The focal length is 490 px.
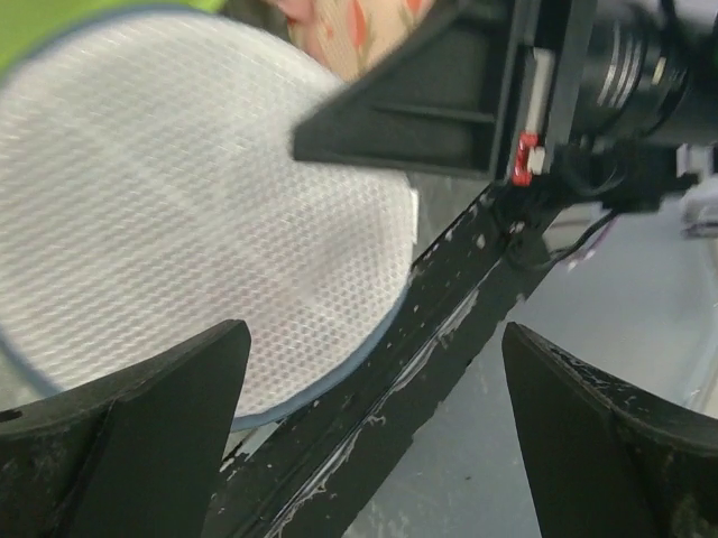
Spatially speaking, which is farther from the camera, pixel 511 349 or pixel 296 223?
pixel 296 223

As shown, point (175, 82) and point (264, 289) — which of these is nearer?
point (175, 82)

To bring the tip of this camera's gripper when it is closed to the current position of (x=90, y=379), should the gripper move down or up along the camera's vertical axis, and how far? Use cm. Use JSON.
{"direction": "down", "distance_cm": 2.1}

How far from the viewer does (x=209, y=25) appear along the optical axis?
0.555 ft

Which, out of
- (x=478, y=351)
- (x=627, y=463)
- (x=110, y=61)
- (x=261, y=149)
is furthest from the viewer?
(x=478, y=351)

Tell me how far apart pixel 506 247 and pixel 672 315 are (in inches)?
15.42

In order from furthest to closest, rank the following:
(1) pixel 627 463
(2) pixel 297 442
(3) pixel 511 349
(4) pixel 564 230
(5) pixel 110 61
(4) pixel 564 230, (2) pixel 297 442, (5) pixel 110 61, (3) pixel 511 349, (1) pixel 627 463

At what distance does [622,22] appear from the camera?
17.7cm

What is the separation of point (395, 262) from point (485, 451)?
331 millimetres

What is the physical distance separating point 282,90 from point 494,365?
36.9 cm

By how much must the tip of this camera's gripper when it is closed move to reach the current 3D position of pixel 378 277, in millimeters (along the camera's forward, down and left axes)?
(61, -15, -4)

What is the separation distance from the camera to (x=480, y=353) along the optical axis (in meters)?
0.461

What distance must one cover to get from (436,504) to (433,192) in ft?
0.931

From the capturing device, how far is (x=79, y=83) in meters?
0.161

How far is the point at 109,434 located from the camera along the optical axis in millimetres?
80

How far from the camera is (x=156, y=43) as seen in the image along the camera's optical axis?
0.165m

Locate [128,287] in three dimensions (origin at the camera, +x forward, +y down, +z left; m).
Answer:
(0.180, 0.007, 0.082)

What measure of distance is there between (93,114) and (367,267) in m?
0.113

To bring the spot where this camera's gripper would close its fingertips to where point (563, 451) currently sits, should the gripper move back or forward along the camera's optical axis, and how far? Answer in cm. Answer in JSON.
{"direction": "back", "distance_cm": 5.6}

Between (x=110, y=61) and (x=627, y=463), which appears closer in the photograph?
(x=627, y=463)

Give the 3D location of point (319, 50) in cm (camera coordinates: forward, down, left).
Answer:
(30.9, -13.8, 2.5)

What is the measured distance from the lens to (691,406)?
0.723 metres

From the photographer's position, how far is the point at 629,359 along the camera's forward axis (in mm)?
618

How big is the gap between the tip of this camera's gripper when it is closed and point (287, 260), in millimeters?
64

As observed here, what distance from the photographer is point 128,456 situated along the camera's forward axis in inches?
3.38

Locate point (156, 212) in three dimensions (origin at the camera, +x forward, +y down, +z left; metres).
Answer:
(0.179, -0.020, 0.072)
